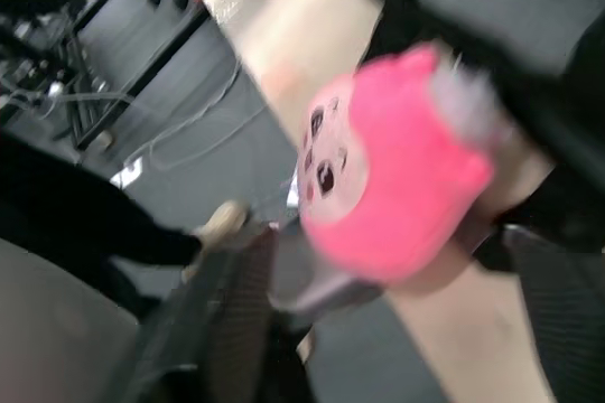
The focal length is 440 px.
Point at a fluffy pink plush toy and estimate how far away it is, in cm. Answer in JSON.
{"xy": [391, 170], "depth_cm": 15.8}
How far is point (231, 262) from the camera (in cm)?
7.9
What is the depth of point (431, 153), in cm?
15.3
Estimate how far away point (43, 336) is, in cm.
17.5
